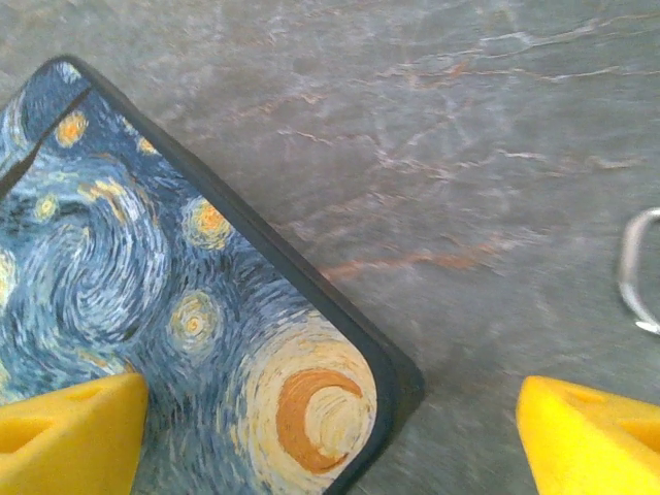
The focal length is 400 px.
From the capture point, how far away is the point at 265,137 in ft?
0.67

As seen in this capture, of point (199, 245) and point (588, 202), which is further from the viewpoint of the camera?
point (588, 202)

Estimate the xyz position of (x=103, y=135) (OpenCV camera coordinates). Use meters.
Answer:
(-0.072, -0.034, 0.125)

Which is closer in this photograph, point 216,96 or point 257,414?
point 257,414

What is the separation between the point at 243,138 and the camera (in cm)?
20.8

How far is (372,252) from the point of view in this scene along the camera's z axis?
16.8 cm

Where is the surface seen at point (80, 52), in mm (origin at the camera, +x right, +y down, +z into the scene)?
(-175, -132, 275)

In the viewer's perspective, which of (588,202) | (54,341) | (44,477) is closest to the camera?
(44,477)

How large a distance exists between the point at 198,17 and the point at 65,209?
0.599 ft

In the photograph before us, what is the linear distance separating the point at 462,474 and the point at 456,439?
0.036ft

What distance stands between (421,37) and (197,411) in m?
0.18

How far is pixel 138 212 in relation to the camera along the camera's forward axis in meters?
0.11

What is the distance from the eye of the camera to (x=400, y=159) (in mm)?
177

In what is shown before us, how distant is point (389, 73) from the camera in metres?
0.19

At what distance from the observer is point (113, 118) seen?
0.12m

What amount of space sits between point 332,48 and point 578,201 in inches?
5.43

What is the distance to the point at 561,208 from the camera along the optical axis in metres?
0.15

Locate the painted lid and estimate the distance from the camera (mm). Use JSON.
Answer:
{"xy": [155, 268], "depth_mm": 109}
